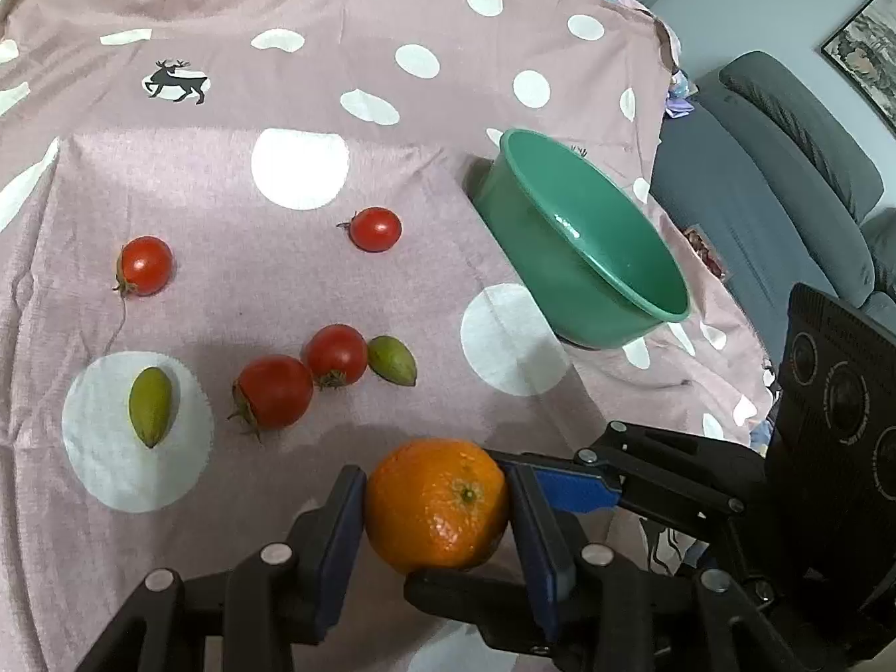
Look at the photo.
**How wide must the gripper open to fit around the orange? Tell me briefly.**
Probably around 1.6 inches.

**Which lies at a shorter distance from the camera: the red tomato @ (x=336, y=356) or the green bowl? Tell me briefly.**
the red tomato

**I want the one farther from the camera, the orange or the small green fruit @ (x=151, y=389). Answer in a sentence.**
The small green fruit is further away.

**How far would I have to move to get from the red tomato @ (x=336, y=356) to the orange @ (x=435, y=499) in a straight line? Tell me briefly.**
Around 3.6 inches.

